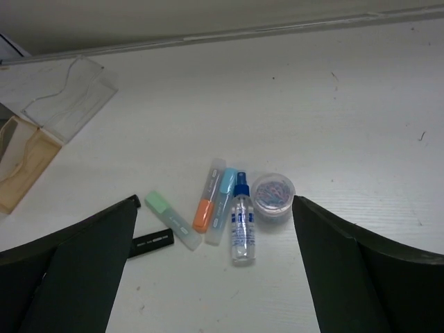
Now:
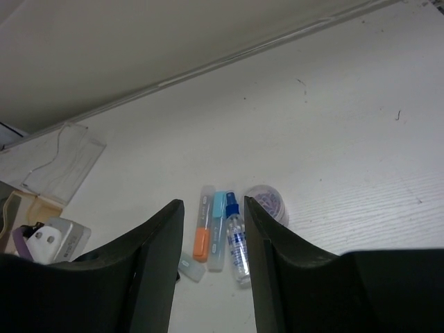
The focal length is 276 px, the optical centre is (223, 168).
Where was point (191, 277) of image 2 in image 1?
[187, 244]
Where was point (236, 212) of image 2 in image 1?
[245, 193]
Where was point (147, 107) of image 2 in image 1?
[168, 60]
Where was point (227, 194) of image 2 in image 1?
[239, 173]
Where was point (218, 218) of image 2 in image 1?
[225, 194]
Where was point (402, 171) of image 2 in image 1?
[411, 191]
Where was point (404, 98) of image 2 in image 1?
[431, 121]
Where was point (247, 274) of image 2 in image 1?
[245, 254]
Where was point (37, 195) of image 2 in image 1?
[39, 127]
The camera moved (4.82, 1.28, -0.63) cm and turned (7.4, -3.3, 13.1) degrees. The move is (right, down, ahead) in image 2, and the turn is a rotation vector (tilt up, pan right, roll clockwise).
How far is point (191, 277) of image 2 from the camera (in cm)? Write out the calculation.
In image 1: (187, 244)
Lens distortion: small
With the camera's turn undone = (187, 244) rotated by (-7.4, 3.3, -13.1) degrees = (225, 288)
Parallax in x = 225 - 191 = 34 px
Pixels from centre = 225 - 223 = 2 px
Depth = (focal length · move right - pixels from centre · move ahead) / parallax = (276 · 4.82 - 2 · (-0.63)) / 34 = (1330.32 - (-1.26)) / 34 = 1331.58 / 34 = 39.2 cm
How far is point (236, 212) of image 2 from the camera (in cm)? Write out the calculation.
In image 1: (245, 193)
Lens distortion: small
With the camera's turn undone = (245, 193) rotated by (-7.4, 3.3, -13.1) degrees = (271, 222)
Parallax in x = 271 - 236 = 35 px
Pixels from centre = 271 - 223 = 48 px
Depth = (focal length · move right - pixels from centre · move ahead) / parallax = (276 · 4.82 - 48 · (-0.63)) / 35 = (1330.32 - (-30.24)) / 35 = 1360.56 / 35 = 38.9 cm
